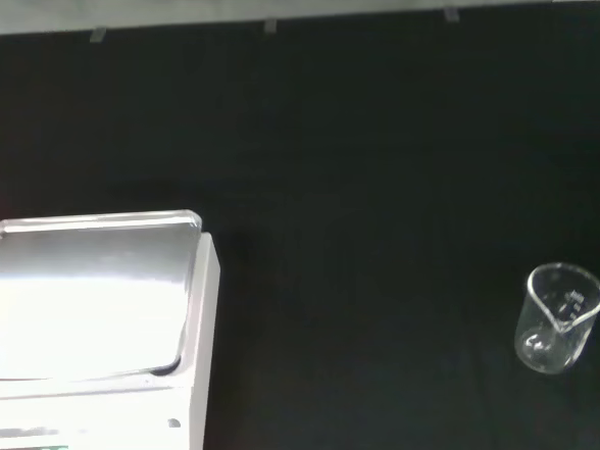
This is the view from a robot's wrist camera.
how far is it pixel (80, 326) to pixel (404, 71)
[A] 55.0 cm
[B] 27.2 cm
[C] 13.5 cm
A
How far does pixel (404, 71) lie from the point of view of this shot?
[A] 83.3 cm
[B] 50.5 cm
A
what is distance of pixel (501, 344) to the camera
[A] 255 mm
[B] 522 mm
B
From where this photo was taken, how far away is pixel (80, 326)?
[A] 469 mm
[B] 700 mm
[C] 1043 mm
A
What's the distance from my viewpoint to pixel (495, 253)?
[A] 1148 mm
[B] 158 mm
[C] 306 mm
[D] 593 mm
D
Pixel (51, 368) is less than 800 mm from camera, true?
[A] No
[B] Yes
B
